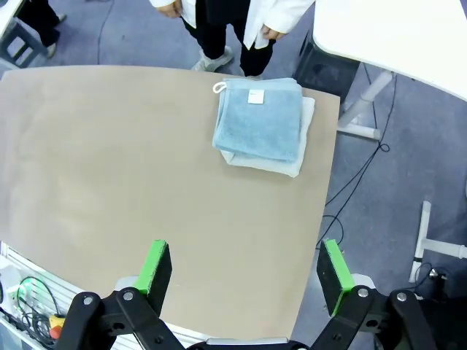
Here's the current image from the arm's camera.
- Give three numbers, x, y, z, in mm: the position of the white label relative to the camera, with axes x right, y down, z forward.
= [49, -184, 545]
